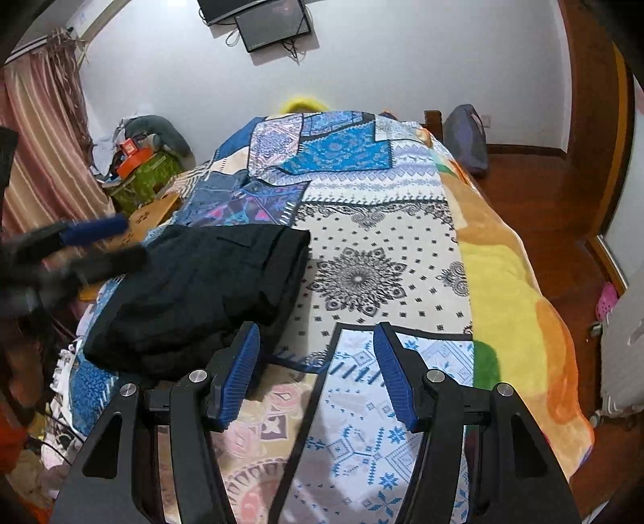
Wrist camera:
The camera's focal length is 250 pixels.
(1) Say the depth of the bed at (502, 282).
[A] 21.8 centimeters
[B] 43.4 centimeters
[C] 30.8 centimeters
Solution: A
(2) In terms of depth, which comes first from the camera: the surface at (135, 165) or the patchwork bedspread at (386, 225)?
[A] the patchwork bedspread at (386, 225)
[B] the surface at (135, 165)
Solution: A
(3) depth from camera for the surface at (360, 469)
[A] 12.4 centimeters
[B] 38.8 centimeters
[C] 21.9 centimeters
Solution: A
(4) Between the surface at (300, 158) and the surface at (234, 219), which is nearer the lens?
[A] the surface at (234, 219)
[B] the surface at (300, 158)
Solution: A
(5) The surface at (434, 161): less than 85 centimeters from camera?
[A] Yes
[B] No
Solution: A
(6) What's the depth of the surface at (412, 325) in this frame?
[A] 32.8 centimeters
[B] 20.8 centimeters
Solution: B
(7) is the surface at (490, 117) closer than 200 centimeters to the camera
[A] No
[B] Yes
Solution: B
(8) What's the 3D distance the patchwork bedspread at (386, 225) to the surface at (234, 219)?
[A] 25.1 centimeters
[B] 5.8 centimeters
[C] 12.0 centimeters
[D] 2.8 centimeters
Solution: A
